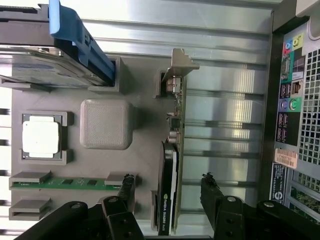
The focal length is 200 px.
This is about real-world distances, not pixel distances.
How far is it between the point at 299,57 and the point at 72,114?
271 millimetres

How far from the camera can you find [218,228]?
0.255 ft

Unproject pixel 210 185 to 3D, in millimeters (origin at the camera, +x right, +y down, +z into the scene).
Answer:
(34, 42, 132)

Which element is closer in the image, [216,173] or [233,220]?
[233,220]

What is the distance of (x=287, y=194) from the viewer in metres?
0.246

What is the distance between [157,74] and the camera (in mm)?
212

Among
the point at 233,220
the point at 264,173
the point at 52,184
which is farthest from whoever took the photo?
the point at 264,173

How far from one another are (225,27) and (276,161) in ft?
0.596

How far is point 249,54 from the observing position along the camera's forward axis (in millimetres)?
257

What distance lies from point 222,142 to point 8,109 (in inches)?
11.15

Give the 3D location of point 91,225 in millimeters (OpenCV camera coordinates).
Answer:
(-32, 48, 92)

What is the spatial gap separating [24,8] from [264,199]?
0.980 feet

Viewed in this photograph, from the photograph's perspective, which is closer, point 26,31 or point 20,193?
point 26,31

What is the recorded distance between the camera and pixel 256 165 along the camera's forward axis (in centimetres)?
26.3

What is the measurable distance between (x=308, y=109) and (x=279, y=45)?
9.2cm

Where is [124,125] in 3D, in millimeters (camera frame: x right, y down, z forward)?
(-20, 2, 111)

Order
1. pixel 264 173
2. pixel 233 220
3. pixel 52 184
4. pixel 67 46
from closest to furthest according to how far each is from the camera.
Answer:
pixel 233 220 → pixel 67 46 → pixel 52 184 → pixel 264 173

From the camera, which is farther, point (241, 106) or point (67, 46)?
point (241, 106)

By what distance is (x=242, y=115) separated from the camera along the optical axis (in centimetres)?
26.1

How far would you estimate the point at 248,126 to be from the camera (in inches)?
10.29

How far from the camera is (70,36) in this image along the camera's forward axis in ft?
0.316

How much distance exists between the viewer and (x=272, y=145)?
0.246 meters

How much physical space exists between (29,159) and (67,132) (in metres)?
0.054
